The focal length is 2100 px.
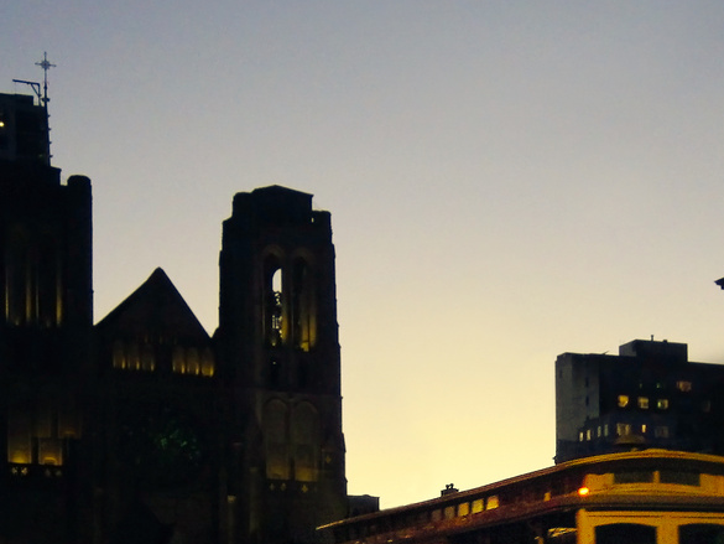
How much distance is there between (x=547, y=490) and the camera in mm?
18690

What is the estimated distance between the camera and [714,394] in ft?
198

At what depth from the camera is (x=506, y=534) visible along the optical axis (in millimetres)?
19263

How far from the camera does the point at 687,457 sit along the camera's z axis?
18.7m
